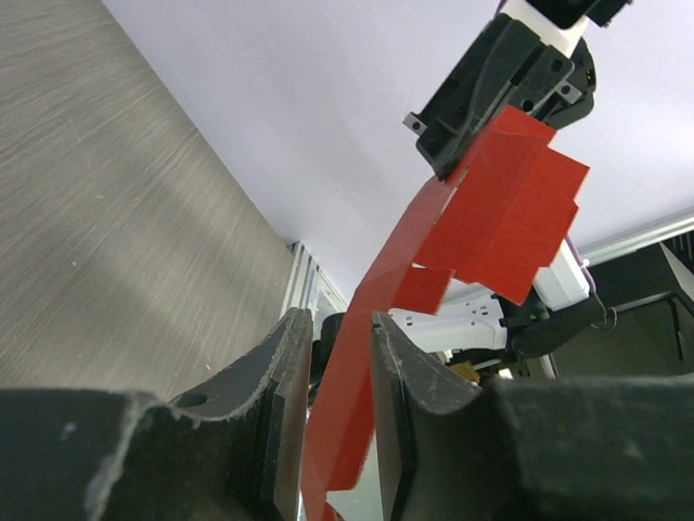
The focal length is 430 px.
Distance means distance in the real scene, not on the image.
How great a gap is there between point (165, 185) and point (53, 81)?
165 mm

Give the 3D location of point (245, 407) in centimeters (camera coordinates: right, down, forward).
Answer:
(-1.5, 2.1, 6.0)

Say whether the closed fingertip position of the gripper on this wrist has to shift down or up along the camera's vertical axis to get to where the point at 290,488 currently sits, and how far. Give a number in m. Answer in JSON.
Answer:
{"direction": "down", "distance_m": 0.034}

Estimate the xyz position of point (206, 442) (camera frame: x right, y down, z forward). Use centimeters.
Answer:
(-1.6, 2.0, 4.7)

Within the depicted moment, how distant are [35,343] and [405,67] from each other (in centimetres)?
61.8

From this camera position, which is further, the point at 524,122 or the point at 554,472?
the point at 524,122

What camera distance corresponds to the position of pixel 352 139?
0.758 meters

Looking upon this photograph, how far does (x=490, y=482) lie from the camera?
4.0 cm

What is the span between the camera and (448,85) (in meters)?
0.297

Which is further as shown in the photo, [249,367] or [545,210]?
[545,210]

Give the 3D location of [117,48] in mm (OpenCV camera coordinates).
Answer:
(-326, -303, 597)

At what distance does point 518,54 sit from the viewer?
26.7 centimetres

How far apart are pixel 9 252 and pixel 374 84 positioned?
556 mm

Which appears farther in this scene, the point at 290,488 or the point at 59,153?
the point at 59,153

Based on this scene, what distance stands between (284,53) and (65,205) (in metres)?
0.415

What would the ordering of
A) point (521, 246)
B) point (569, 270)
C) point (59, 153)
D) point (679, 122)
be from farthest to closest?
point (679, 122), point (569, 270), point (59, 153), point (521, 246)

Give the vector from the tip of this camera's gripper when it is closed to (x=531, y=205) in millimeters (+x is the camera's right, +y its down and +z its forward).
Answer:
(80, -42, 27)

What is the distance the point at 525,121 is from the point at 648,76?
64.2 cm

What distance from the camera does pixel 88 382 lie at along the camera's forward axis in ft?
1.247

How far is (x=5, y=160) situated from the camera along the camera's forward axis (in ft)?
1.274

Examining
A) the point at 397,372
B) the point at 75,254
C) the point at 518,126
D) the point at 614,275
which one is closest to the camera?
the point at 397,372

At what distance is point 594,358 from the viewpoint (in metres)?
3.976

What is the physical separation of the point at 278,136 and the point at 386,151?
195 mm

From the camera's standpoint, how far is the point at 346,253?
2.983ft

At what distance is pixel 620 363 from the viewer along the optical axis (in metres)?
3.886

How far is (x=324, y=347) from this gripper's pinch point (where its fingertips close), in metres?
0.468

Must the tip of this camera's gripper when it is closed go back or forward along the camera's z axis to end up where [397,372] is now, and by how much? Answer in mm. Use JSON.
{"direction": "back", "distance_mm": 63}
